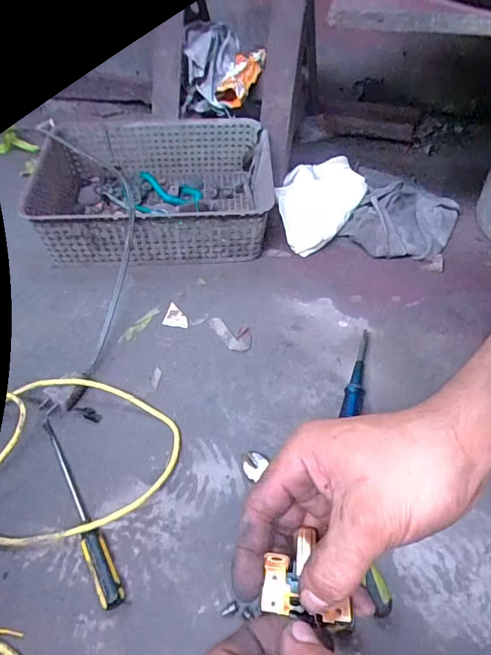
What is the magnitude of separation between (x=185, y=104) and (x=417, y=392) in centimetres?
58.9

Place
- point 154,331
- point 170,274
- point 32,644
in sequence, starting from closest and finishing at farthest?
point 32,644 < point 154,331 < point 170,274

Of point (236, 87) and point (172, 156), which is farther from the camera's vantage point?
point (172, 156)

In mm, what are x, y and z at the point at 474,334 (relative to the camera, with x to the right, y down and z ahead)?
(300, 9, 597)

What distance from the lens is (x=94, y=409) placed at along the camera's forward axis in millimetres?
520

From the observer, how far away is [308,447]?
0.765ft

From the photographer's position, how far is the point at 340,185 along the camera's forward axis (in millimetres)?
770

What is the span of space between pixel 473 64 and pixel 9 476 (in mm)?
957

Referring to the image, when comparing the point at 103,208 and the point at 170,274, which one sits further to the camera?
the point at 103,208

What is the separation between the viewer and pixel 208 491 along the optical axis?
46.0 cm

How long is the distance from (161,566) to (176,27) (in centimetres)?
70.3

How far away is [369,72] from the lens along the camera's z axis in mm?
846

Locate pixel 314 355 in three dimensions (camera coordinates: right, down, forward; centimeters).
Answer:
(8.6, 3.6, 56.8)

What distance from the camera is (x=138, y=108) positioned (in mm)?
973

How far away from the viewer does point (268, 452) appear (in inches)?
19.08

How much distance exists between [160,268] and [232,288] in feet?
0.385

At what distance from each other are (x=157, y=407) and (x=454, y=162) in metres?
0.744

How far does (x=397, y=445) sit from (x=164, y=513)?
0.306m

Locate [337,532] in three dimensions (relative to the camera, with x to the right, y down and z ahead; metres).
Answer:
(0.042, 0.092, 0.206)

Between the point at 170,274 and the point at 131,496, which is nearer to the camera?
the point at 131,496

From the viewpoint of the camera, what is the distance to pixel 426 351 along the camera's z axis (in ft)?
1.900

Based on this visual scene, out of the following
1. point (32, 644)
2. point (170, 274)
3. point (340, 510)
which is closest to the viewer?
point (340, 510)

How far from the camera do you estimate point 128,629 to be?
38.2 centimetres
